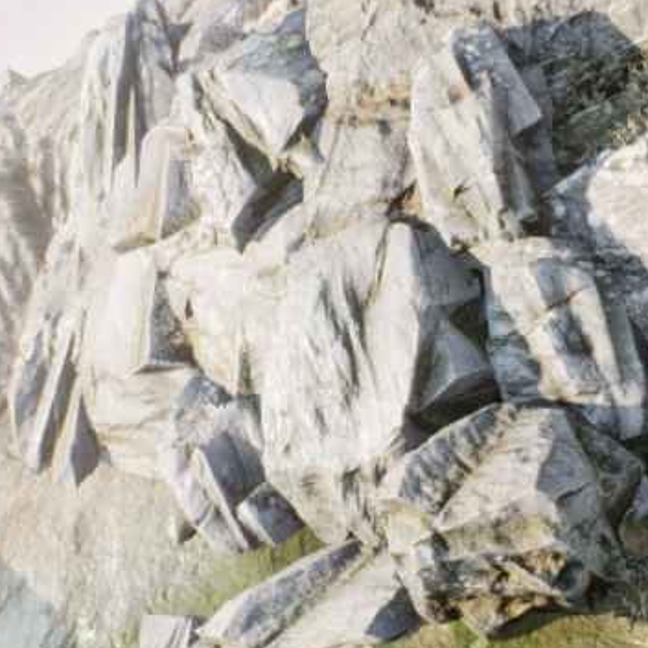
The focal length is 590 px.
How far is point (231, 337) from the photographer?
53.2ft

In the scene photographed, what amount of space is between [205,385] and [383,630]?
28.1 ft

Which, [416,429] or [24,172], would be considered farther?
[24,172]

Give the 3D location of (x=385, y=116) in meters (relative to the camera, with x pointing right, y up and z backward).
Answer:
(1.37, 4.63, -13.75)

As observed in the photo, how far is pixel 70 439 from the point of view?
19.9 m

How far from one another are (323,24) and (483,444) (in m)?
11.7

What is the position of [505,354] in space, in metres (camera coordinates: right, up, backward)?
(3.32, -0.59, -10.97)

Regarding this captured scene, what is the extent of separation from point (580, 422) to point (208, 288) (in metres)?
10.8

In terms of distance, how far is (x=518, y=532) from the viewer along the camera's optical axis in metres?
8.47

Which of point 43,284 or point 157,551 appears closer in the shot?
point 157,551

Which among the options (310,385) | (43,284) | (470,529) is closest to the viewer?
(470,529)

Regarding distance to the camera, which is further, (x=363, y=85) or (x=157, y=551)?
(x=157, y=551)

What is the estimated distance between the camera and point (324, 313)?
12.8 m

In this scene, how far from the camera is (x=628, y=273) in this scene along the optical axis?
34.2 feet

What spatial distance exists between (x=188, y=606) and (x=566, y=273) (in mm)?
11013

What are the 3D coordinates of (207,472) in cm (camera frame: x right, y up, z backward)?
(-300, -381, -1469)

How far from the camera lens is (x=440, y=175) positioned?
38.9 feet

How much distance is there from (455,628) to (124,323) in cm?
1404

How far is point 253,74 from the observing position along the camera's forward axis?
15.6m

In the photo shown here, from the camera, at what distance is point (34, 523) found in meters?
18.4

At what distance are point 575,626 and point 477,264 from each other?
6583 mm

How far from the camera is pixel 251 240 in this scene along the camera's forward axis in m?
16.2

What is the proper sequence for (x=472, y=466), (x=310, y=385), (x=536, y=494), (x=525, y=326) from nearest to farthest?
(x=536, y=494), (x=472, y=466), (x=525, y=326), (x=310, y=385)
